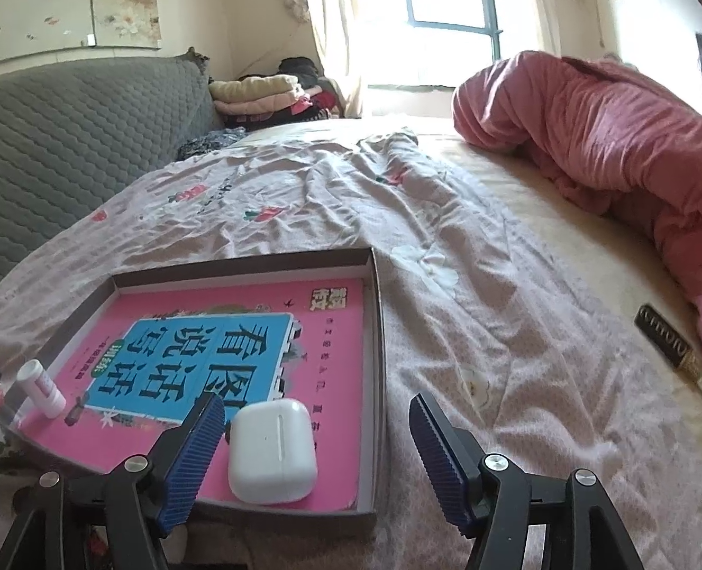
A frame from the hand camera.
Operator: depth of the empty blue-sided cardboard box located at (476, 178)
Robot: Not in this picture.
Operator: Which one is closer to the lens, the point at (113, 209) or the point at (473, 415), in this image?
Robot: The point at (473, 415).
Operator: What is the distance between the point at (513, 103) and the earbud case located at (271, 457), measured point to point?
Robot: 778 mm.
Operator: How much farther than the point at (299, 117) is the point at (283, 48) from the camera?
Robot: 452 mm.
